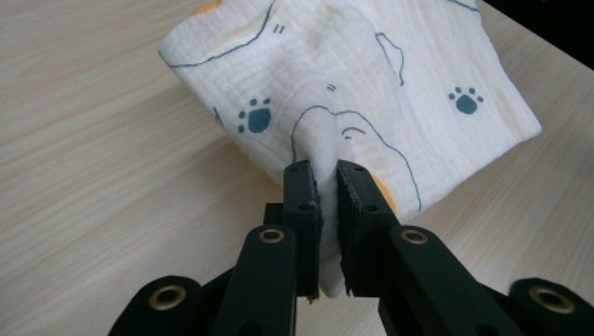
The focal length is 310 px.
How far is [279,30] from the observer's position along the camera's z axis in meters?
0.138

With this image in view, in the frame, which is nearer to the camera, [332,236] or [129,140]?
[332,236]

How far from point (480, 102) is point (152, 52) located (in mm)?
226

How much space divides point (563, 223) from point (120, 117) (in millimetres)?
309

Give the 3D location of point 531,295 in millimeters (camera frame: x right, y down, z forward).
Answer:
(42, 23, 55)

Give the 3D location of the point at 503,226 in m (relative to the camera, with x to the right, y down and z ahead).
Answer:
(0.137, 0.039, 0.205)

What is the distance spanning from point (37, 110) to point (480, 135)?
0.264m

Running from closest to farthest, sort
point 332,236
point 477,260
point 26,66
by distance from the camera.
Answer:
point 332,236
point 477,260
point 26,66

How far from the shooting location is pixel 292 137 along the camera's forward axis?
0.356ft

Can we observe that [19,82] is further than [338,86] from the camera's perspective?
Yes

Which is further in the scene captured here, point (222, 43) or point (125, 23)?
point (125, 23)

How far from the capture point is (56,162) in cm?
18.4

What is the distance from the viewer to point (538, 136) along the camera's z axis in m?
0.250

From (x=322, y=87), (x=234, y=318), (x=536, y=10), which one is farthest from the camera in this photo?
(x=536, y=10)

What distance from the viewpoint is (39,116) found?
19.6 centimetres

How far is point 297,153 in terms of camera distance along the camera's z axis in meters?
0.110

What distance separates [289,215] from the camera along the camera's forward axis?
77 millimetres

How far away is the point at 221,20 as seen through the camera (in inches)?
5.34

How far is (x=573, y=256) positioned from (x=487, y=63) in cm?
14.3

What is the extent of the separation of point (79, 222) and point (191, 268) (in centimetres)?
6.8

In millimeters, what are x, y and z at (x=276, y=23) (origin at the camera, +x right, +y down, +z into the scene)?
(-9, -65, 139)

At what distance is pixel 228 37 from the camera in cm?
13.4

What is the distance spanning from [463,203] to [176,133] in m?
0.197
